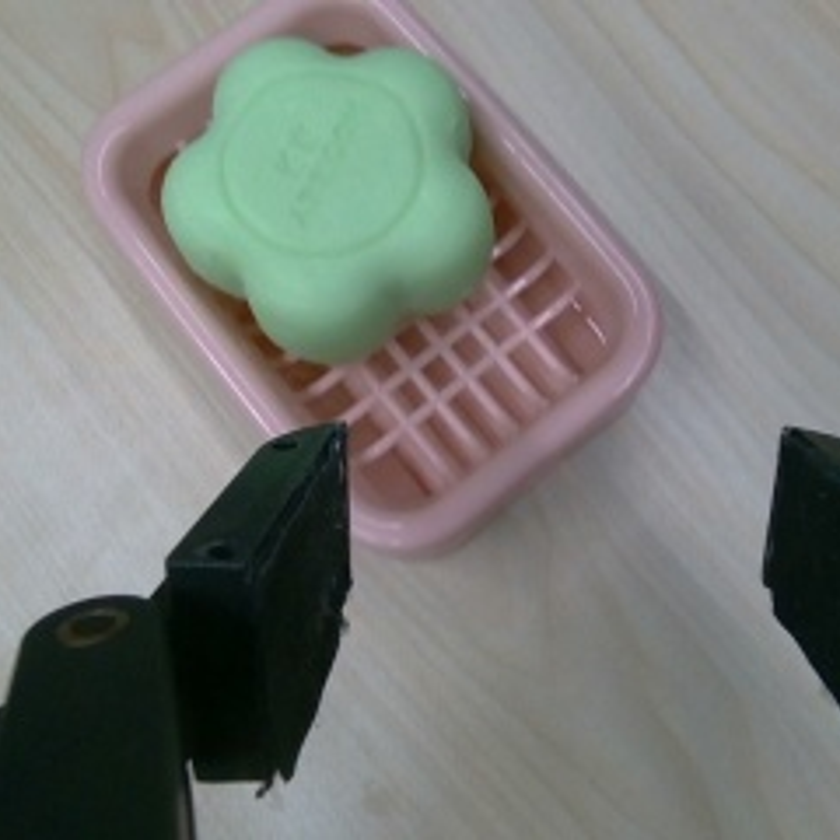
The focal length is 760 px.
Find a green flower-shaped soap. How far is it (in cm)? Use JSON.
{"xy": [323, 201], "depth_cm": 14.4}
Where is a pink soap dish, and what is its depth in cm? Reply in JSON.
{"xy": [498, 379], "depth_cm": 17.8}
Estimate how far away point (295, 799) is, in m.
0.175
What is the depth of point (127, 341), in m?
0.192
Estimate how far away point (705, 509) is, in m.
0.186
